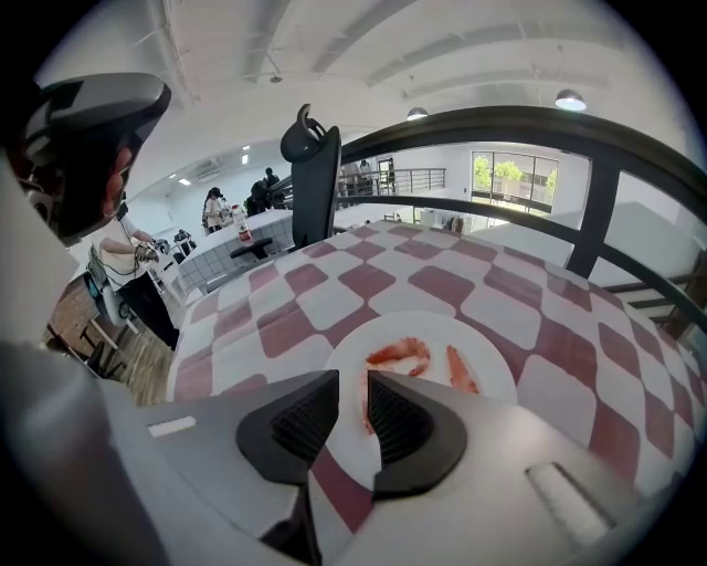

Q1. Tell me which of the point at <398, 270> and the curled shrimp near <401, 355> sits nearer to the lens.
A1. curled shrimp near <401, 355>

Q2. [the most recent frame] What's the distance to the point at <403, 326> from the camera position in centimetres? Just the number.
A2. 15.3

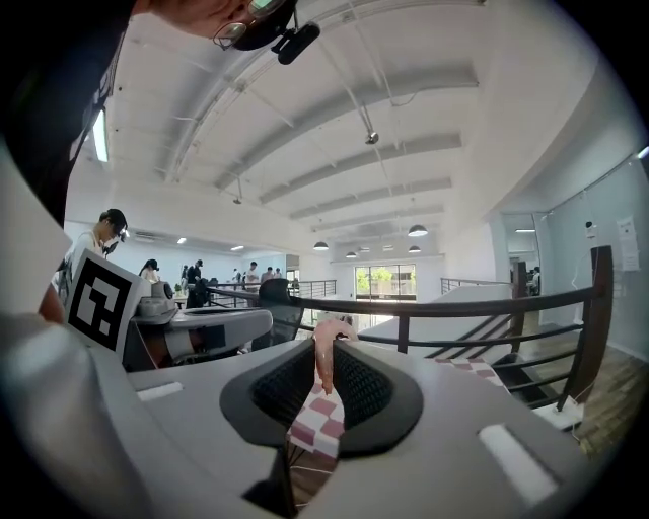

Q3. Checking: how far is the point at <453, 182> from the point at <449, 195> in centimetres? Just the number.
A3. 63.1

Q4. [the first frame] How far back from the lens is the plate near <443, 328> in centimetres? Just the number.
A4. 14.1

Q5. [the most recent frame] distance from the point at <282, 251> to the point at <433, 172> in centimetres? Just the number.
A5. 515.5

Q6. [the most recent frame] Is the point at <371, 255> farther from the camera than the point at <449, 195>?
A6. yes

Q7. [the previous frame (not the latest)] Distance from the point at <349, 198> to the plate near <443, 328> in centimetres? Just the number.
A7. 77.9

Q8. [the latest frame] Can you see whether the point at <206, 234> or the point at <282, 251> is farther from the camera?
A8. point at <282, 251>

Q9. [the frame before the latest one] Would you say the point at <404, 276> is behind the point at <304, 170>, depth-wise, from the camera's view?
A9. no

